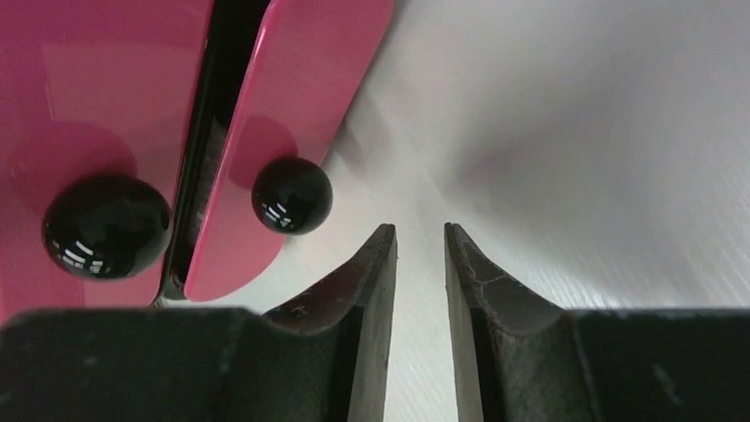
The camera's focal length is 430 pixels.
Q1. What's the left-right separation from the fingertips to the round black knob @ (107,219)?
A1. 8.1 cm to the left.

